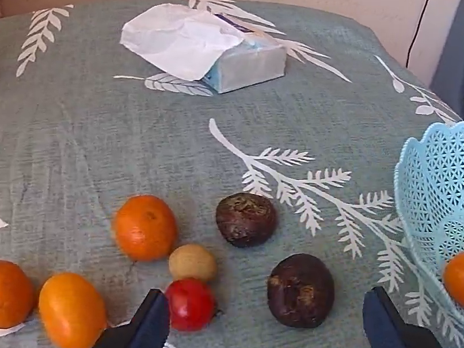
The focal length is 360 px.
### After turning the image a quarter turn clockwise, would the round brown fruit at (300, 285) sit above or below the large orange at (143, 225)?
Below

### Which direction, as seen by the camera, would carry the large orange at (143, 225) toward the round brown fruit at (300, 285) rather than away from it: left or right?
Right

